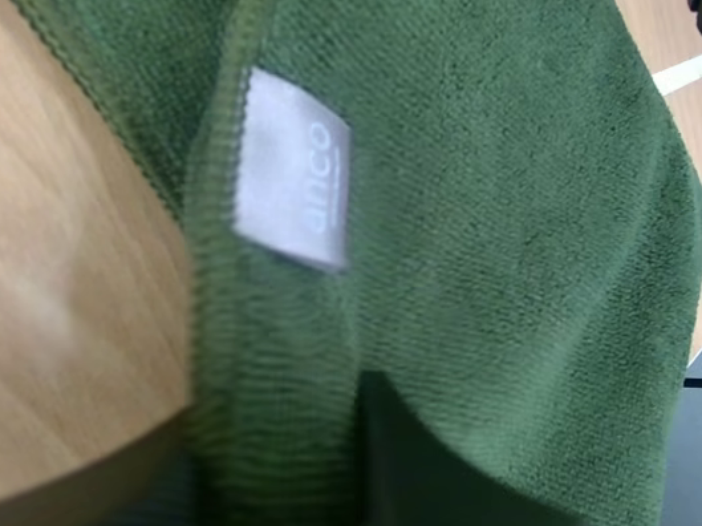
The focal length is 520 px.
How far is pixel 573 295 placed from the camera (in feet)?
0.547

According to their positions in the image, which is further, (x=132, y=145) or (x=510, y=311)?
(x=510, y=311)

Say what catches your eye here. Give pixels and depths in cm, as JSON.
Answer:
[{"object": "small grey label", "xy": [291, 169], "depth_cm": 9.8}]

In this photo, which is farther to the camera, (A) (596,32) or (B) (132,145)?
(A) (596,32)

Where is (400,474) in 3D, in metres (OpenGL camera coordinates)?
(0.007, -0.029, -0.070)

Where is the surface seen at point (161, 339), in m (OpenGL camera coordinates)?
(-0.044, -0.018, -0.120)

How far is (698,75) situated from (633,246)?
154 mm

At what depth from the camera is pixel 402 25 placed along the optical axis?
119 mm

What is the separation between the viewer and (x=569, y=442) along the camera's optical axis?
0.573 ft

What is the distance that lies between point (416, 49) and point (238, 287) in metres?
0.073

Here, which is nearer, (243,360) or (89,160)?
(243,360)

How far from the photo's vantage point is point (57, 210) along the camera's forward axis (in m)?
0.108

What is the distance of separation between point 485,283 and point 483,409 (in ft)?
0.116

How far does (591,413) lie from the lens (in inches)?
7.04

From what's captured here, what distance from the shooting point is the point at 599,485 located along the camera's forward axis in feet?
0.576

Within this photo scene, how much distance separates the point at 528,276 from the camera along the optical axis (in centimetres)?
15.3

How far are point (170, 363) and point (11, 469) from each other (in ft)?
0.118

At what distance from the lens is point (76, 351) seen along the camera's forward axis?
110mm
